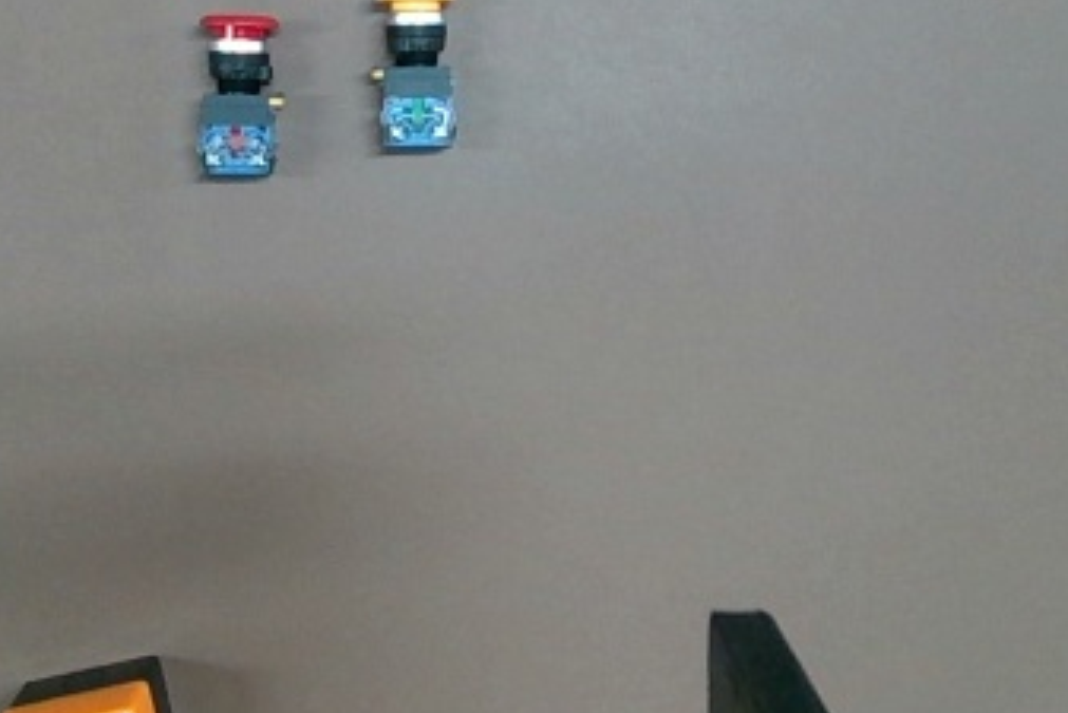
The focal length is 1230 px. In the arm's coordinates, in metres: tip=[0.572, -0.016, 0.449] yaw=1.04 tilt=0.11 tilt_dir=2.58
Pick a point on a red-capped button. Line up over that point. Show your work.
Red-capped button: pixel (242, 93)
Going straight down, the gripper lands at: (397, 302)
Gap right in the image ≈ -0.072 m
Gap up in the image ≈ 0.104 m
Image right, in the arm's axes = (cos(yaw), sin(yaw)) = (cos(1.04), sin(1.04)) = (0.506, 0.862)
Image up, in the arm's axes = (-sin(yaw), cos(yaw)) = (-0.862, 0.506)
Move = gap right × image right + gap up × image up = -0.072 × (0.506, 0.862) + 0.104 × (-0.862, 0.506) = (-0.126, -0.009) m
Target = tip + move = (0.572, -0.016) + (-0.126, -0.009) = (0.446, -0.025) m
Distance to move = √((-0.126)² + (-0.009)²) = 0.126 m
Lined up before moving (within 0.02 m)? 0.126 ≥ 0.02, so no
